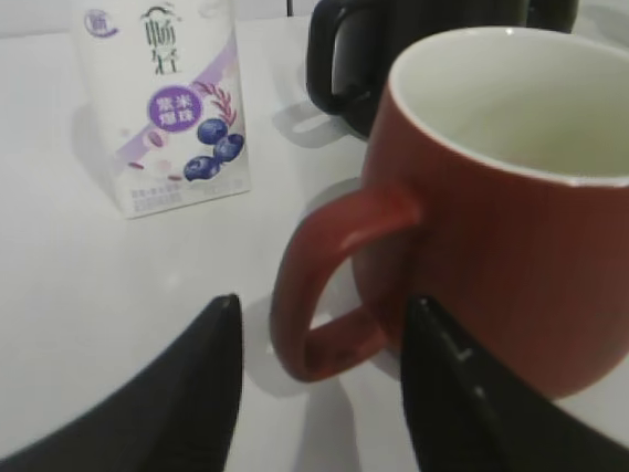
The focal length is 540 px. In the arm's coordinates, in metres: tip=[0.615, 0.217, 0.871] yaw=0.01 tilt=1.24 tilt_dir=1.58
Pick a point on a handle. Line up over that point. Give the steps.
Handle: pixel (368, 214)
Going straight down, the gripper lands at: (315, 447)
Gap right in the picture: about 0.011 m
Gap up in the picture: about 0.025 m
Picture right, in the arm's axes = (cos(yaw), sin(yaw)) = (cos(0.01), sin(0.01)) = (1.000, 0.010)
Picture up, in the arm's axes = (-sin(yaw), cos(yaw)) = (-0.010, 1.000)
Move = gap right * picture right + gap up * picture up = 0.011 * (1.000, 0.010) + 0.025 * (-0.010, 1.000) = (0.011, 0.025) m
Target = tip + move = (0.615, 0.217) + (0.011, 0.025) = (0.626, 0.242) m
Distance to move = sqrt(0.011^2 + 0.025^2) = 0.027 m
Already lined up (within 0.02 m)? 0.027 >= 0.02, so no
